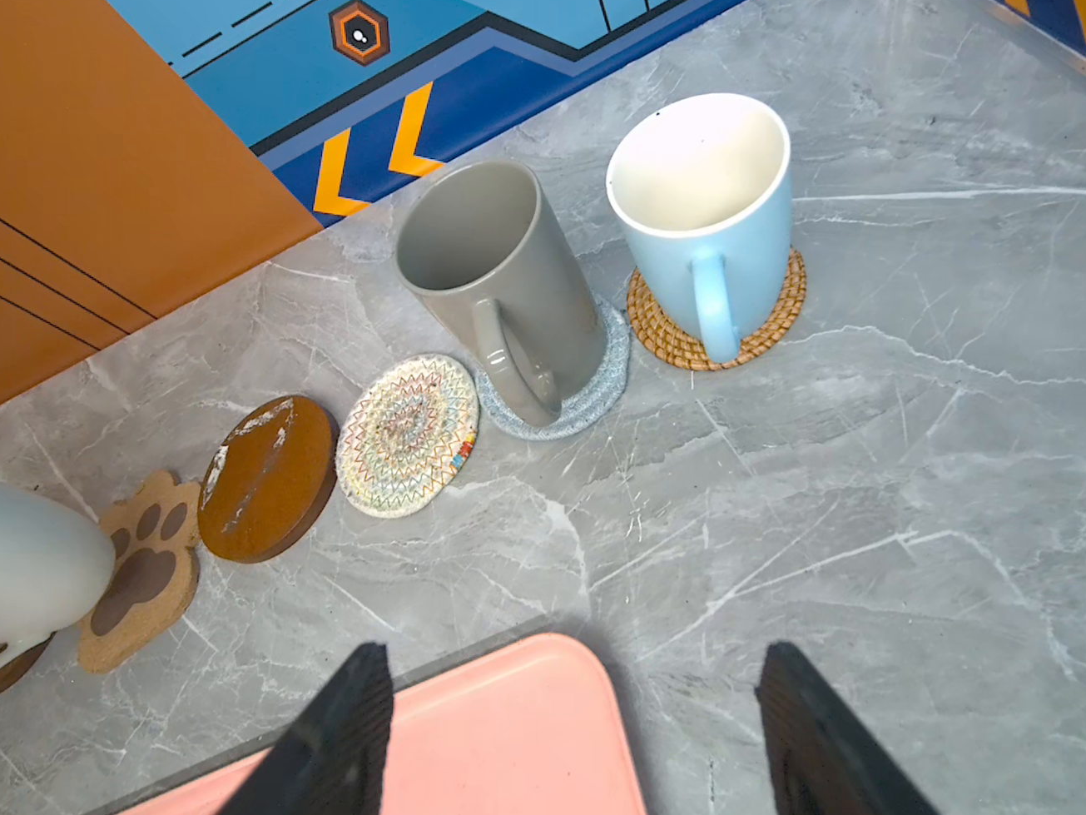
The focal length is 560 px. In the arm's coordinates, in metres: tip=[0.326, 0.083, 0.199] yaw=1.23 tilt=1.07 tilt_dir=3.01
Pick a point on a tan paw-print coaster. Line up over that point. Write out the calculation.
Tan paw-print coaster: at (146, 568)
Where the gripper would land: (726, 704)
Error right in the image ≈ -0.382 m
Error up in the image ≈ 0.081 m
Image right, in the arm's axes = (cos(yaw), sin(yaw)) = (cos(1.23), sin(1.23)) = (0.334, 0.942)
Image up, in the arm's axes = (-sin(yaw), cos(yaw)) = (-0.942, 0.334)
Move = error right · image right + error up · image up = -0.382 · (0.334, 0.942) + 0.081 · (-0.942, 0.334) = (-0.204, -0.333) m
New position = tip + move = (0.326, 0.083) + (-0.204, -0.333) = (0.122, -0.250) m
Length of the move = √((-0.204)² + (-0.333)²) = 0.391 m
Lined up to begin with (within 0.02 m)? 0.391 ≥ 0.02, so no
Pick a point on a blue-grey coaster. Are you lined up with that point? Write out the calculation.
Blue-grey coaster: at (582, 403)
Where the gripper would land: (726, 704)
Error right in the image ≈ -0.064 m
Error up in the image ≈ 0.146 m
Image right, in the arm's axes = (cos(yaw), sin(yaw)) = (cos(1.23), sin(1.23)) = (0.334, 0.942)
Image up, in the arm's axes = (-sin(yaw), cos(yaw)) = (-0.942, 0.334)
Move = error right · image right + error up · image up = -0.064 · (0.334, 0.942) + 0.146 · (-0.942, 0.334) = (-0.159, -0.012) m
New position = tip + move = (0.326, 0.083) + (-0.159, -0.012) = (0.167, 0.071) m
Length of the move = √((-0.159)² + (-0.012)²) = 0.159 m
Lined up (within 0.02 m)? 0.159 ≥ 0.02, so no
